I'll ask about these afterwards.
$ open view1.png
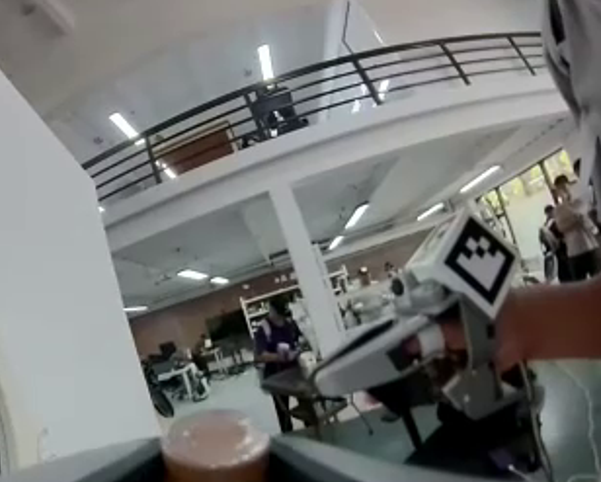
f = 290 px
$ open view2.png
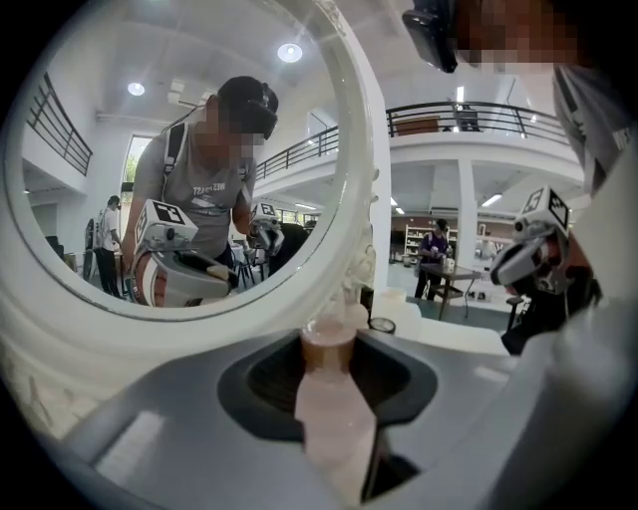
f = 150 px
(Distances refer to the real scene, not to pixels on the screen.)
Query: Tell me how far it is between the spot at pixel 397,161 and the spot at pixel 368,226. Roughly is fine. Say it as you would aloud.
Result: Two hundred seventy-seven centimetres.
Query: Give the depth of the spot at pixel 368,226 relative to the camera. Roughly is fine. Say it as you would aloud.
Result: Thirty-one centimetres.
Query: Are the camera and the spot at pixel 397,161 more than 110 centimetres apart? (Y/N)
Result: Y.
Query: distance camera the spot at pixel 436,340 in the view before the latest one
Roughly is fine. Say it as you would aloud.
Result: Twenty-three centimetres.
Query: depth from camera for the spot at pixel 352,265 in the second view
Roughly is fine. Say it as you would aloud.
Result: Twenty-eight centimetres.
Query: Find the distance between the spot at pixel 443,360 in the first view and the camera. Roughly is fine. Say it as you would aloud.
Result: Twenty-four centimetres.
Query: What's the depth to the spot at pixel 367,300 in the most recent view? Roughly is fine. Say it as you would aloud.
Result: Twenty-seven centimetres.
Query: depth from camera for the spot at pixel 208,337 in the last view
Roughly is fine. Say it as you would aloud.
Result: Eleven centimetres.
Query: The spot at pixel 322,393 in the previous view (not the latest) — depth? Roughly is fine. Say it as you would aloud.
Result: Twenty-three centimetres.
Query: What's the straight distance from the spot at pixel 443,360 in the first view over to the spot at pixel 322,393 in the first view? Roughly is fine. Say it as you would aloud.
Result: Ten centimetres.
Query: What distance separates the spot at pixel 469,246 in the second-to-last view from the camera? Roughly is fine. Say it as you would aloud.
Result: Twenty-four centimetres.
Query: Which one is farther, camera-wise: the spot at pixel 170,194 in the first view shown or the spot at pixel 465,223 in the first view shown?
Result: The spot at pixel 170,194 in the first view shown.
